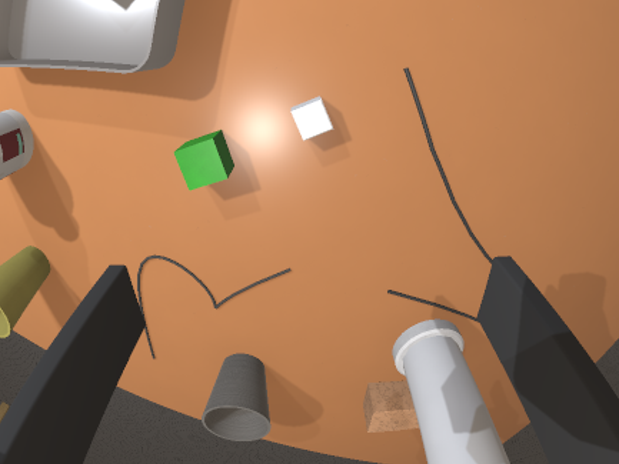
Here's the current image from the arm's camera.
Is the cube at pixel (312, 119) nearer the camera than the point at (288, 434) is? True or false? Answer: true
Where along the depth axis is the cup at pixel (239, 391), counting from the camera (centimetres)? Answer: Somewhere near 35.8 centimetres.
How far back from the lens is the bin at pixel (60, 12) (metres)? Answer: Roughly 0.230 metres.
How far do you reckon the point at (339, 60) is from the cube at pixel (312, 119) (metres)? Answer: Around 0.058 metres, point to point.
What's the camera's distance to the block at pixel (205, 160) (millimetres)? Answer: About 274 millimetres.
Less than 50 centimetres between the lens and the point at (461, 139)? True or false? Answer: true
